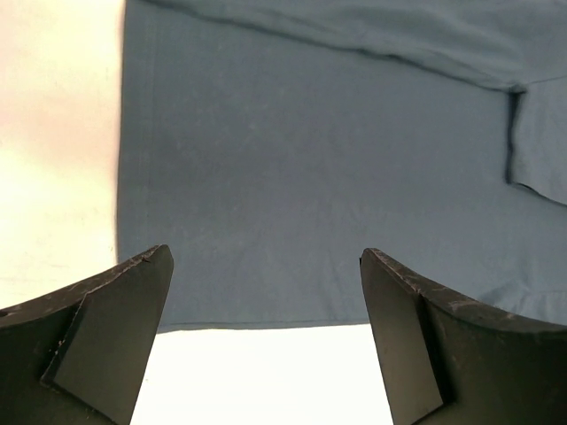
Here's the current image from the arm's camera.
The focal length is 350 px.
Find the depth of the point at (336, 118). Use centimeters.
30.4 cm

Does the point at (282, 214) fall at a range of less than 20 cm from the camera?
Nope

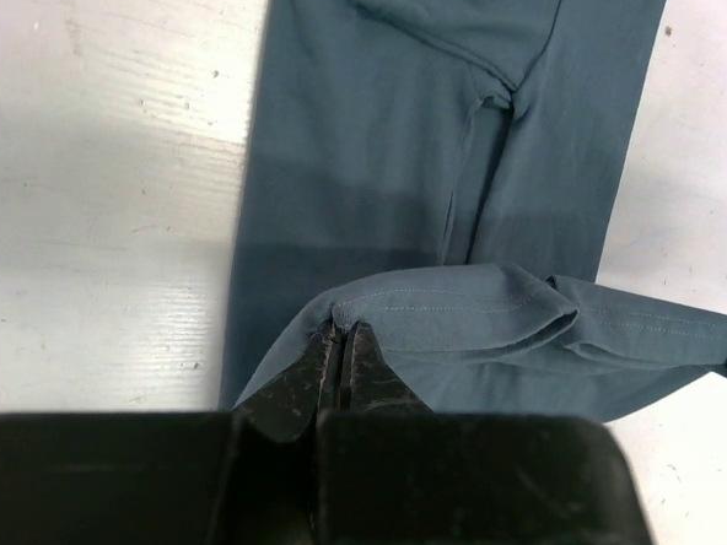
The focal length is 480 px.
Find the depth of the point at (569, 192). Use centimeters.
30.6 cm

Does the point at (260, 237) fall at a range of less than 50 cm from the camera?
Yep

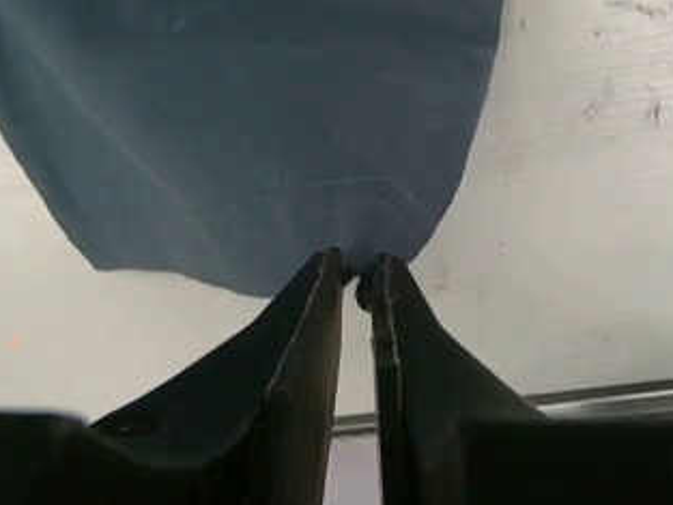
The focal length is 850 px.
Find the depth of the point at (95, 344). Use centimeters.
35.6 cm

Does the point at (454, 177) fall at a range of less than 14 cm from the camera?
Nope

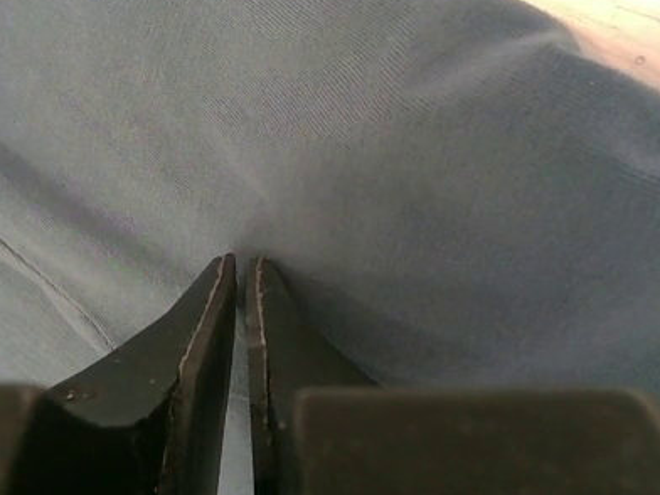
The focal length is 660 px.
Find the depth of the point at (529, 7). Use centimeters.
11.0 cm

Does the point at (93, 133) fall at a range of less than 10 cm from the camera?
Nope

